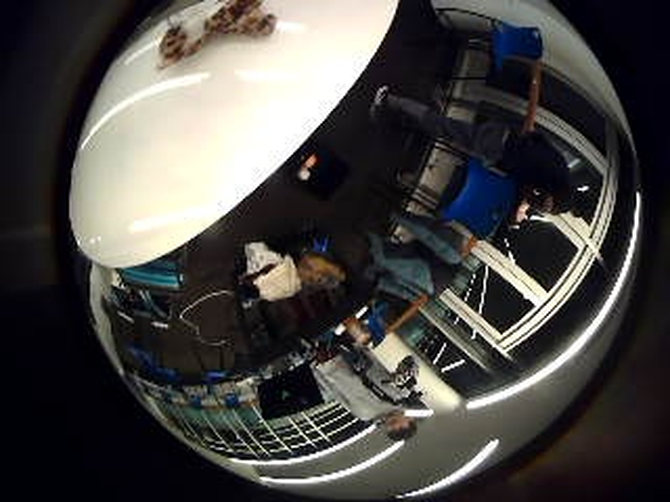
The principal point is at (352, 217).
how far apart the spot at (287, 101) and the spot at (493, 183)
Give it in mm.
Around 1148 millimeters.
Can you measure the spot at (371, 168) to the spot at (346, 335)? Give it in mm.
Around 1428 millimeters.
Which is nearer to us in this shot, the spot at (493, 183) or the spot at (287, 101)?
The spot at (287, 101).
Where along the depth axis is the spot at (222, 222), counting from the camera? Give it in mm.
Around 835 millimeters.
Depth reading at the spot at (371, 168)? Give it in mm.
Around 1463 millimeters.
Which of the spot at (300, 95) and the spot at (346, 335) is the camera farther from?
The spot at (346, 335).
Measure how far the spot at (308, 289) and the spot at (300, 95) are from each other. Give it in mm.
Around 1409 millimeters.
